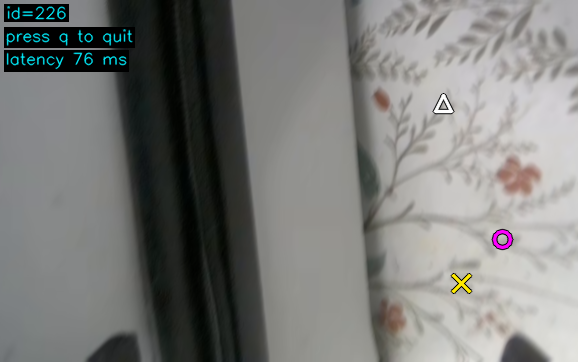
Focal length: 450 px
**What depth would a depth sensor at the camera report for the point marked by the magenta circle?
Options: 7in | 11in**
7in

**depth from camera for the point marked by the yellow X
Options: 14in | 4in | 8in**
8in

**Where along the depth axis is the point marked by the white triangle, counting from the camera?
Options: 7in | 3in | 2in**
7in

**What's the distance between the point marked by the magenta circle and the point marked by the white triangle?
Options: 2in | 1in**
2in

